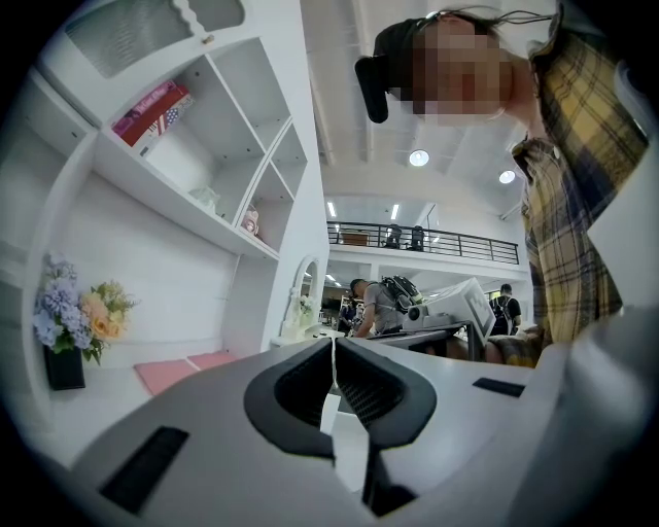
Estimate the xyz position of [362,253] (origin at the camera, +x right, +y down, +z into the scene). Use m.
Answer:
(0.996, -0.320, 4.791)

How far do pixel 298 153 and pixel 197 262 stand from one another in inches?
30.21

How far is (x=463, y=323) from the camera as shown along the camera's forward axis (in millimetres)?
127

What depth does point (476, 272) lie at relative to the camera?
3.686 m

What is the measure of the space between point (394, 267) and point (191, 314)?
15.327 feet

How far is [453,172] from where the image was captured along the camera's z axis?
14.065 ft

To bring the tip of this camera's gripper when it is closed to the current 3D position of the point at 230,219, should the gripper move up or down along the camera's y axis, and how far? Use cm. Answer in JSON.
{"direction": "up", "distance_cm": 18.6}

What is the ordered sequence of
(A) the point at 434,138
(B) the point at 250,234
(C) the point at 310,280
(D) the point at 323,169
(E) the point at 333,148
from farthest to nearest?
1. (D) the point at 323,169
2. (E) the point at 333,148
3. (A) the point at 434,138
4. (C) the point at 310,280
5. (B) the point at 250,234

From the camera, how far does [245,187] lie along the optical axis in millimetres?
437

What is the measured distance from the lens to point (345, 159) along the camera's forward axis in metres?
5.245

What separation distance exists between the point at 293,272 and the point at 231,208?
1.015 meters

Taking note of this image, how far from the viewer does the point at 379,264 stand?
456.8 cm

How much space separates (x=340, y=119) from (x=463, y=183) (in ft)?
16.197

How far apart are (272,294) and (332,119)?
568.1 cm

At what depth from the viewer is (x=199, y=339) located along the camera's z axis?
50.1 cm

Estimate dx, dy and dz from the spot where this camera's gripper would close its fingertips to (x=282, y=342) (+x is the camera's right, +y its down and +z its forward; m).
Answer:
(-0.379, 0.548, 0.975)

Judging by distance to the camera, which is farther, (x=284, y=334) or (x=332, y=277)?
(x=332, y=277)

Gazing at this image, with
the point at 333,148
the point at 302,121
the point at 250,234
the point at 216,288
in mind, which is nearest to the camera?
the point at 250,234

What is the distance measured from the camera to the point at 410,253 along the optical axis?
4.360m

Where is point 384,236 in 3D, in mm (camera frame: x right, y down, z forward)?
(1828, -951, 5110)

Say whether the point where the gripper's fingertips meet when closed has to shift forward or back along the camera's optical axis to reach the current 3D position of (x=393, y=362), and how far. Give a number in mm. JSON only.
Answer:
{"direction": "back", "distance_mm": 43}

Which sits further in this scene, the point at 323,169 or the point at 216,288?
the point at 323,169

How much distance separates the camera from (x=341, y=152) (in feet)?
16.242

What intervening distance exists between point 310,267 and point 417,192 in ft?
16.393

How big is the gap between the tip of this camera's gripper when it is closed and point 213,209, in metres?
0.486

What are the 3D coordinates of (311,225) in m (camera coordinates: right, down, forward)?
(-0.228, -0.442, 1.760)

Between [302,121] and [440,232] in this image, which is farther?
[440,232]
